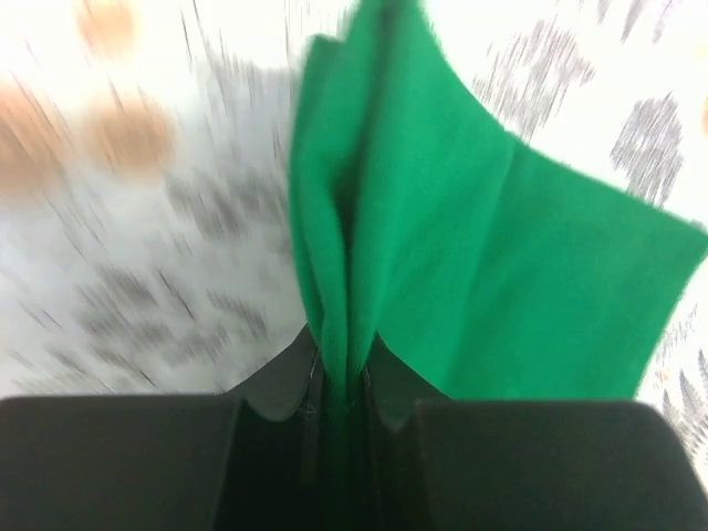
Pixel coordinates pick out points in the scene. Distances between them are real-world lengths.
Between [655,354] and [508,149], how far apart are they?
0.173 meters

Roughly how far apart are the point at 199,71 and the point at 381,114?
7.0 cm

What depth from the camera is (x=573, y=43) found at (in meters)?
0.212

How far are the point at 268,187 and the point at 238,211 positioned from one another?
0.016 m

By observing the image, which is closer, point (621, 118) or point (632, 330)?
point (621, 118)

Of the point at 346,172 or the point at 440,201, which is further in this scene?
the point at 440,201

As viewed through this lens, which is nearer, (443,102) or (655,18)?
(443,102)

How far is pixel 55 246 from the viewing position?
0.511ft

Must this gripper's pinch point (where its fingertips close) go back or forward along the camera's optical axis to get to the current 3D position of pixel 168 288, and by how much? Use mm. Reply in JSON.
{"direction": "forward", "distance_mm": 21}

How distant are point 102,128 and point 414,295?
0.136m

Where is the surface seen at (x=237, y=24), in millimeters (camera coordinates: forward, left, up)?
(162, 41, 92)

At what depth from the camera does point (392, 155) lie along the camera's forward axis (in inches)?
6.47

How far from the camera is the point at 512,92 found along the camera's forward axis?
0.673 feet

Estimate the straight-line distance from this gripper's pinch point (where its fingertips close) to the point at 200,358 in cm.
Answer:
6.9

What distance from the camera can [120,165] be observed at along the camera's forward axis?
0.158 m

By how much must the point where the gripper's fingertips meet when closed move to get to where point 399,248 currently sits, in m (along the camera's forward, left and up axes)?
(0.024, -0.023, 0.026)

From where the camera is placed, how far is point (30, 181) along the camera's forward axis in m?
0.150

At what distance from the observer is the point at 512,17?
199 mm

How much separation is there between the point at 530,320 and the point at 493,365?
0.100 feet

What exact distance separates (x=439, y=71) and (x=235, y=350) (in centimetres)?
14.8

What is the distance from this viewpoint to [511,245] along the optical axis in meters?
0.211

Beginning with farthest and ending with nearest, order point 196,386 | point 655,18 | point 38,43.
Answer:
point 655,18
point 196,386
point 38,43

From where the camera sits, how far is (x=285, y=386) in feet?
0.274

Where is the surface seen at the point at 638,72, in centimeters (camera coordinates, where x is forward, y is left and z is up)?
(22.8, -15.6, 10.5)

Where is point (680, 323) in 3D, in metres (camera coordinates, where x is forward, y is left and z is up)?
(0.273, -0.214, -0.034)

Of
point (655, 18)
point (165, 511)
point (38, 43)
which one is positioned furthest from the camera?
point (655, 18)

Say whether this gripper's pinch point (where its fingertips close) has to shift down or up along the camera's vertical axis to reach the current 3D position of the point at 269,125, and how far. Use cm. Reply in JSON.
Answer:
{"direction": "up", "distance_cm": 7.5}
